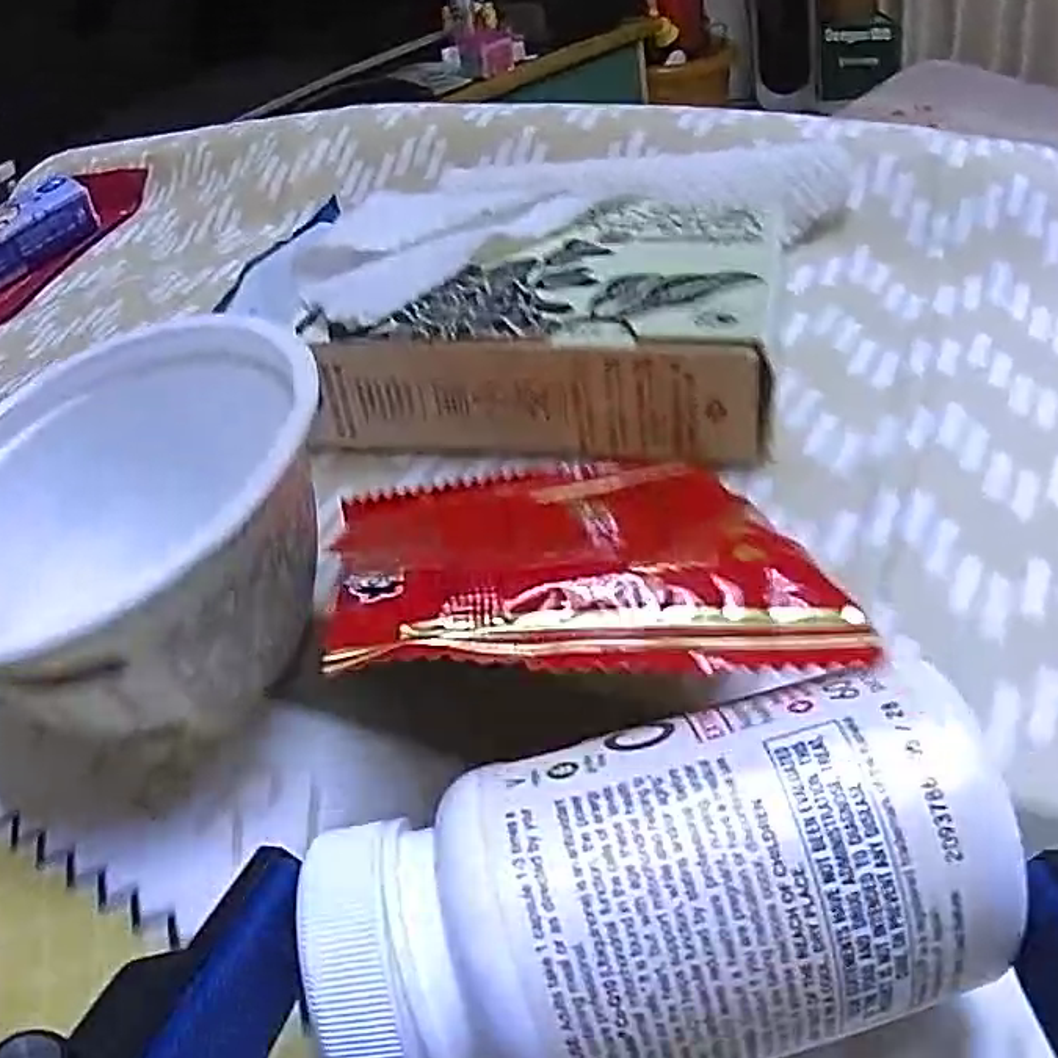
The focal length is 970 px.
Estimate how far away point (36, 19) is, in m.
1.036
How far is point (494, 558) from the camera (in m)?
0.134
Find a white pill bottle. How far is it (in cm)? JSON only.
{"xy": [726, 887], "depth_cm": 9.8}
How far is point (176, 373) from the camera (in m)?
0.180
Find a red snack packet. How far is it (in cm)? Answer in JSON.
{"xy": [569, 569], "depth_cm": 13.1}
